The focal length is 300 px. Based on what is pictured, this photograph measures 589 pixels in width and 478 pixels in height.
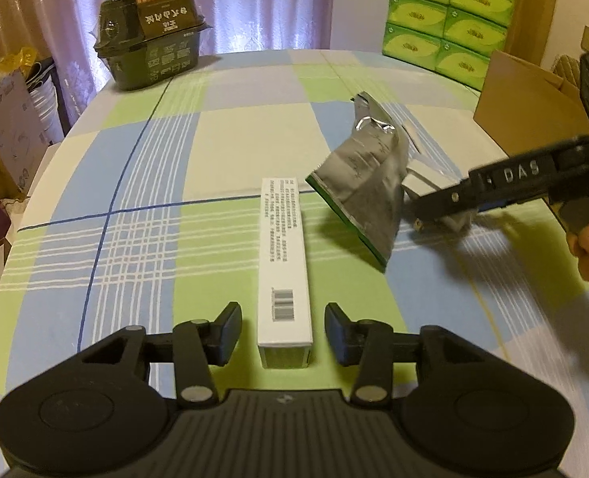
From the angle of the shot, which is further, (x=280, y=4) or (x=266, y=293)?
(x=280, y=4)

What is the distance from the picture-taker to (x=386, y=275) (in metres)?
0.205

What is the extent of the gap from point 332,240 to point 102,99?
45.9cm

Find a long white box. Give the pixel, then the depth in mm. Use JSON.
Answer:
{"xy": [285, 269], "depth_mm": 161}

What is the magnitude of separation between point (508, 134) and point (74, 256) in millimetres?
526

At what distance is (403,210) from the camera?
24.8cm

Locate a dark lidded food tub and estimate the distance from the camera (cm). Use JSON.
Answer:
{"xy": [151, 42], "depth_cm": 34.8}

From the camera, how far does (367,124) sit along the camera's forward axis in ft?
0.705

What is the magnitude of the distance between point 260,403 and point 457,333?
17.0 centimetres

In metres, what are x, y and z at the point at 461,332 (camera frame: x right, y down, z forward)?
(0.116, 0.064, 0.175)

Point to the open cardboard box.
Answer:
(531, 102)

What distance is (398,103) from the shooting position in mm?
391

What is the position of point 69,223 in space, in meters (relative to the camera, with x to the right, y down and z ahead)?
(-0.211, -0.014, 0.222)

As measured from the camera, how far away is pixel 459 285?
200mm

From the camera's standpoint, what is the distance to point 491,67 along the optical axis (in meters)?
0.310

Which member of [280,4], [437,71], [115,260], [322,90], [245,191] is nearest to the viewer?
[115,260]

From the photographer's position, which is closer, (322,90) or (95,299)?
(95,299)

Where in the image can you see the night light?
(447,217)

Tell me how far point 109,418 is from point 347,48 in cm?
138.6

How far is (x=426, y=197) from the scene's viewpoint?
0.186 metres

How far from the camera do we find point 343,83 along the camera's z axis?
42.7 centimetres
